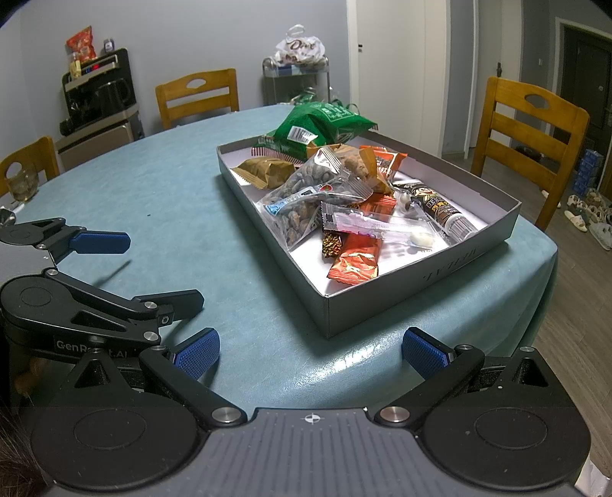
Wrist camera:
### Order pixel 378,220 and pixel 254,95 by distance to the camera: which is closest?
pixel 378,220

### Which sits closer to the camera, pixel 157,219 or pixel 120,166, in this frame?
pixel 157,219

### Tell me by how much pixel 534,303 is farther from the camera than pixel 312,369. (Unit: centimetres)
8.6

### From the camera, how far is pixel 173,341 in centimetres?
15.2

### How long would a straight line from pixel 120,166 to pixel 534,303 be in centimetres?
70.7

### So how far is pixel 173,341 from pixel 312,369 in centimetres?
8.6

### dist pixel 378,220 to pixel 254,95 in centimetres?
160.4

